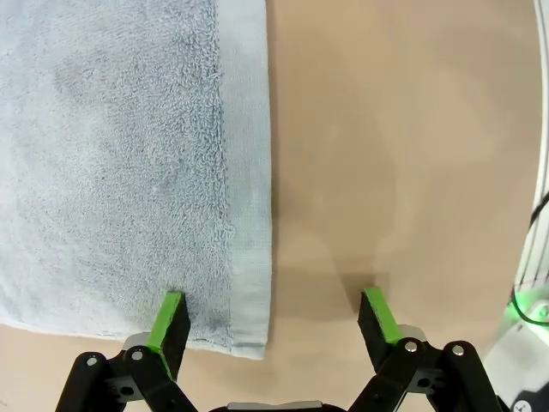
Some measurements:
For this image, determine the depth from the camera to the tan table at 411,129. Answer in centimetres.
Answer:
about 11.6 centimetres
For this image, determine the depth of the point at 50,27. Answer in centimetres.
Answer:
about 9.8 centimetres
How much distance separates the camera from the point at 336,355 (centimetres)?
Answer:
about 15.7 centimetres
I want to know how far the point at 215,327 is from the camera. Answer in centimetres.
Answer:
about 15.0 centimetres
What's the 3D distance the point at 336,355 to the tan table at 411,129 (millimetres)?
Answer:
about 122 millimetres
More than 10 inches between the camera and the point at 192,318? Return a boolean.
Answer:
false
